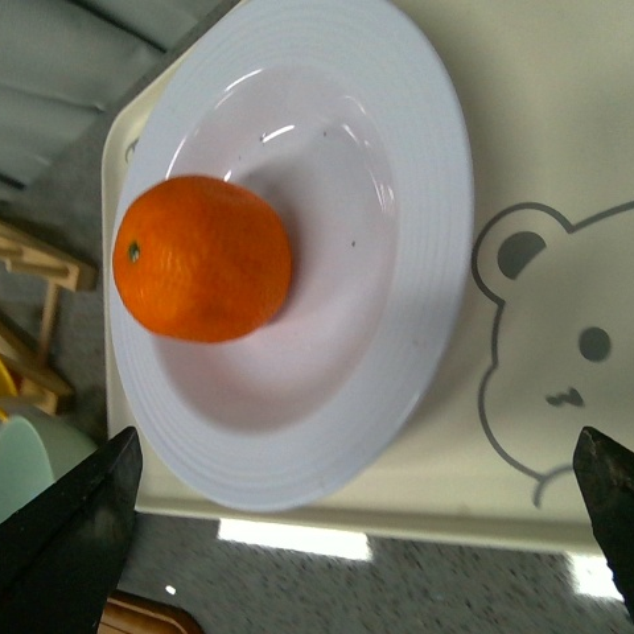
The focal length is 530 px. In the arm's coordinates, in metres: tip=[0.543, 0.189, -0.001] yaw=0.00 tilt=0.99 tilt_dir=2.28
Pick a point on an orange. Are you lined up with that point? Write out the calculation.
Orange: pixel (204, 259)
Going straight down, the gripper lands at: (534, 431)
Offset right in the image ≈ -0.090 m
Offset up in the image ≈ 0.059 m
Image right, in the arm's axes = (cos(yaw), sin(yaw)) = (cos(0.00), sin(0.00)) = (1.000, 0.000)
Image up, in the arm's axes = (-sin(yaw), cos(yaw)) = (0.000, 1.000)
Move = offset right × image right + offset up × image up = -0.090 × (1.000, 0.000) + 0.059 × (0.000, 1.000) = (-0.090, 0.059) m
Target = tip + move = (0.543, 0.189) + (-0.090, 0.059) = (0.453, 0.248) m
Length of the move = √((-0.090)² + 0.059²) = 0.108 m
Lined up (within 0.02 m)? 0.108 ≥ 0.02, so no
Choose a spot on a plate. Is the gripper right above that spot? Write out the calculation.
Plate: pixel (408, 198)
Going straight down, the gripper lands at: (534, 431)
Offset right in the image ≈ -0.026 m
Offset up in the image ≈ 0.076 m
Image right, in the arm's axes = (cos(yaw), sin(yaw)) = (cos(0.00), sin(0.00)) = (1.000, 0.000)
Image up, in the arm's axes = (-sin(yaw), cos(yaw)) = (0.000, 1.000)
Move = offset right × image right + offset up × image up = -0.026 × (1.000, 0.000) + 0.076 × (0.000, 1.000) = (-0.026, 0.076) m
Target = tip + move = (0.543, 0.189) + (-0.026, 0.076) = (0.517, 0.265) m
Length of the move = √((-0.026)² + 0.076²) = 0.080 m
Lined up (within 0.02 m)? 0.080 ≥ 0.02, so no
